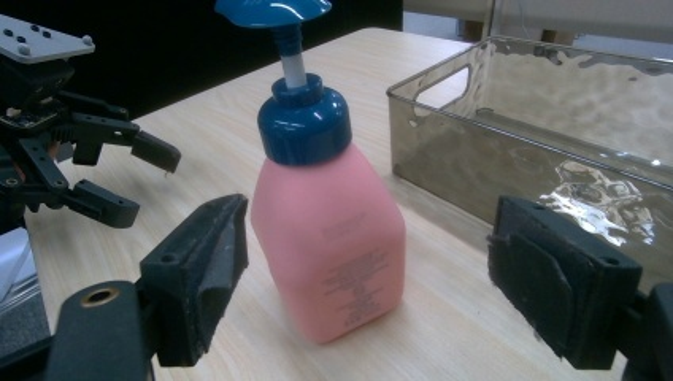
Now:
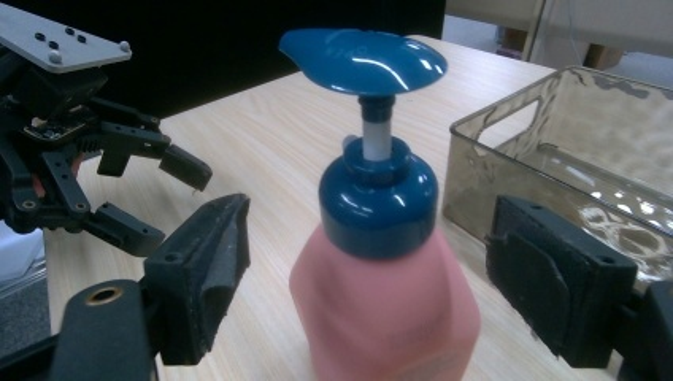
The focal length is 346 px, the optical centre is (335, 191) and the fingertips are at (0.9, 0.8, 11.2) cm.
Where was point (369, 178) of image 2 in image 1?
[293, 102]
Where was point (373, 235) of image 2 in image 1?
[301, 144]
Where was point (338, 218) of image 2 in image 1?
[274, 136]
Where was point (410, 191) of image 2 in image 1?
[325, 109]
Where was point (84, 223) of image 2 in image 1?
[64, 197]
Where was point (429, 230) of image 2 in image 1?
[346, 141]
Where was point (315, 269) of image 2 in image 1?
[265, 190]
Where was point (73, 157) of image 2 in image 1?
[49, 145]
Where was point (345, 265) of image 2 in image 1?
[285, 177]
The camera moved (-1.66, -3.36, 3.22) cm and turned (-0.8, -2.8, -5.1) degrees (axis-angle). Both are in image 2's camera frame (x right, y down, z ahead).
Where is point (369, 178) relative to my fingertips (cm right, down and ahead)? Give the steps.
Match in image 1: (293, 102)
Lens distortion: small
Corrected for the turn = (293, 102) rotated by (0.8, 2.8, 5.1) degrees = (318, 95)
Parallax in y = 95 - 178 = -83 px
Pixels from centre = 95 - 191 = -96 px
Depth = (focal length * move down - pixels from centre * move ahead) / parallax = (346 * (-3.36) - (-96) * 3.22) / (-83) = (-1162.56 - (-309.12)) / (-83) = -853.44 / (-83) = 10.3 cm
Right of the camera = (x - centre x) * depth / focal length = (369 - 335) * 10.3 / 346 = 1.0 cm
Down from the camera = (y - centre y) * depth / focal length = (178 - 191) * 10.3 / 346 = -0.4 cm
Offset = (right, down, depth) - fingertips = (1.0, -0.4, 10.3) - (0.9, 0.8, 11.2) = (0.1, -1.2, -0.9) cm
If I closed now, would that point be between the fingertips? maybe
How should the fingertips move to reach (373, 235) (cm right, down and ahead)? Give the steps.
Match in image 1: (301, 144)
Lens distortion: small
Corrected for the turn = (301, 144) rotated by (0.8, 2.8, 5.1) degrees = (322, 137)
Parallax in y = 137 - 235 = -98 px
Pixels from centre = 137 - 191 = -54 px
Depth = (focal length * move down - pixels from centre * move ahead) / parallax = (346 * (-3.36) - (-54) * 3.22) / (-98) = (-1162.56 - (-173.88)) / (-98) = -988.68 / (-98) = 10.1 cm
Right of the camera = (x - centre x) * depth / focal length = (373 - 335) * 10.1 / 346 = 1.1 cm
Down from the camera = (y - centre y) * depth / focal length = (235 - 191) * 10.1 / 346 = 1.3 cm
Offset = (right, down, depth) - fingertips = (1.1, 1.3, 10.1) - (0.9, 0.8, 11.2) = (0.2, 0.5, -1.1) cm
If I closed now, would that point be between the fingertips? yes
